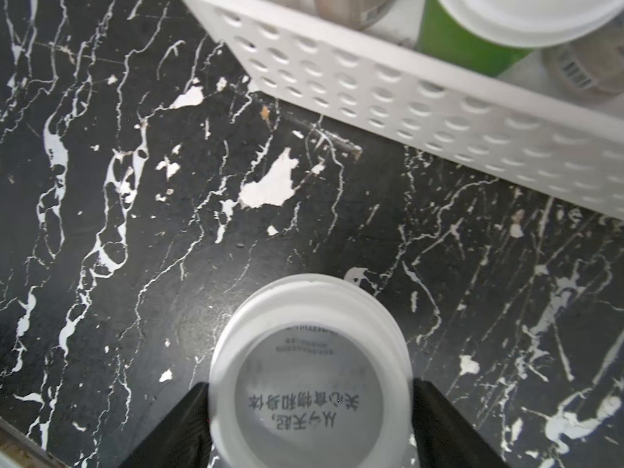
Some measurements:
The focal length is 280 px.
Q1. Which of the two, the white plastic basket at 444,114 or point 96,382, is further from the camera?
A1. Point 96,382

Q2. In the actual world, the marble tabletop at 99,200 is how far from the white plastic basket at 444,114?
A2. About 20.5 centimeters

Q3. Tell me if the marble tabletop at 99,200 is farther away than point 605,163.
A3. Yes

